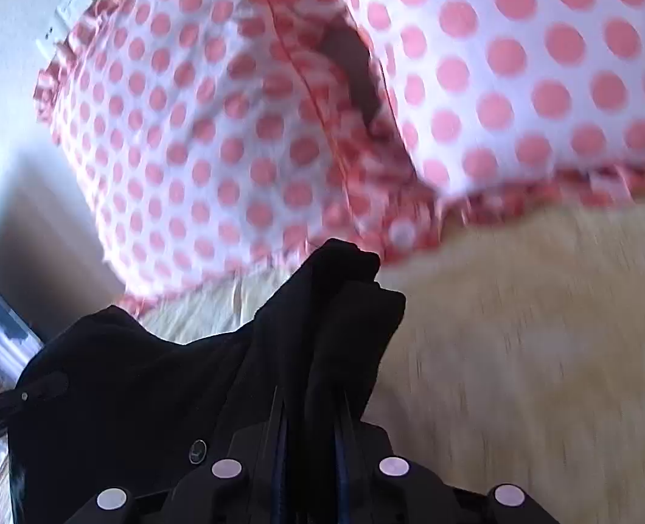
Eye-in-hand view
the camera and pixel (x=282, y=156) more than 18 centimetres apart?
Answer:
yes
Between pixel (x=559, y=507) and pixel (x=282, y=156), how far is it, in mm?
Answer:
about 346 millimetres
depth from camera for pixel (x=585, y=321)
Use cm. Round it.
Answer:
about 16 centimetres
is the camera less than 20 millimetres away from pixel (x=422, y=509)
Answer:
no
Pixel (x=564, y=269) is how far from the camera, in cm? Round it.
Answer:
about 20 centimetres
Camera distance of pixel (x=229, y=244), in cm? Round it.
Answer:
about 40 centimetres
